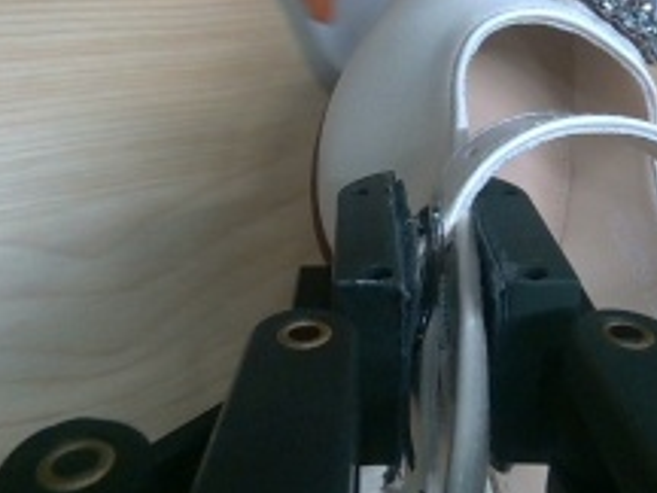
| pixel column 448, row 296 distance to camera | 8.8 cm. |
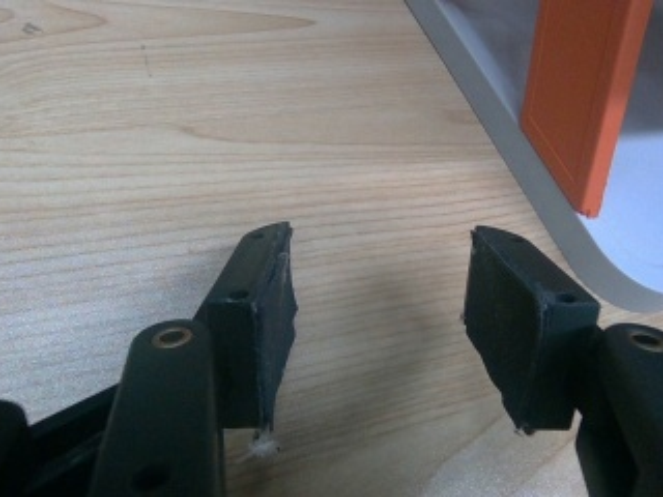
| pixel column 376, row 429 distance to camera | 9.9 cm. |
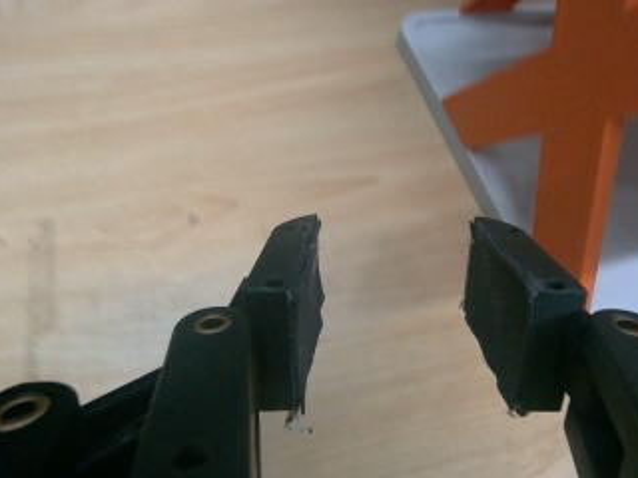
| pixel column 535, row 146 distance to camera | 22.7 cm. |
